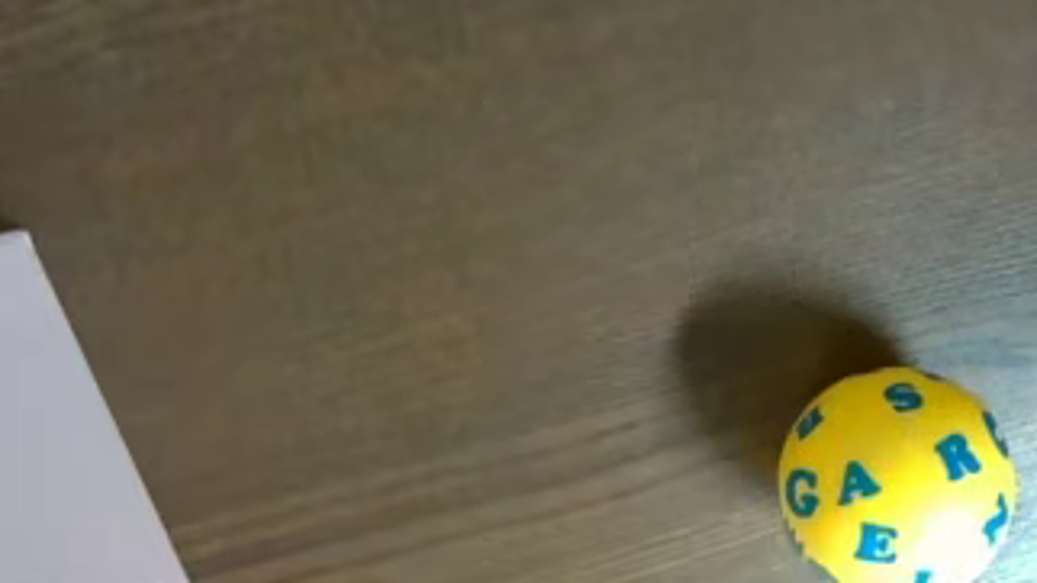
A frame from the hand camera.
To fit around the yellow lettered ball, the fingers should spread 6.0 centimetres.
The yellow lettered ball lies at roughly 26.5 centimetres from the camera.
